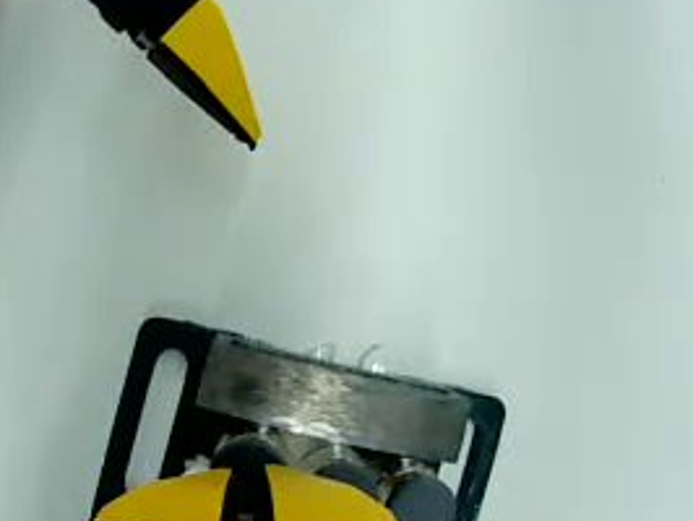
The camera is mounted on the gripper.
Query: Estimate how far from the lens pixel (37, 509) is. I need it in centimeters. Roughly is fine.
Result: 17 cm.
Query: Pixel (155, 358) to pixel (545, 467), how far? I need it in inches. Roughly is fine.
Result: 6 in.
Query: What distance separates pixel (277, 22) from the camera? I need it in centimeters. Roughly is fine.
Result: 22 cm.
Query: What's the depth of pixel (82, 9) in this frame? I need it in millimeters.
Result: 207 mm.
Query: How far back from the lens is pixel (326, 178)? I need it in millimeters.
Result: 210 mm.
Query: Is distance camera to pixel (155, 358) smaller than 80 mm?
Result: No.
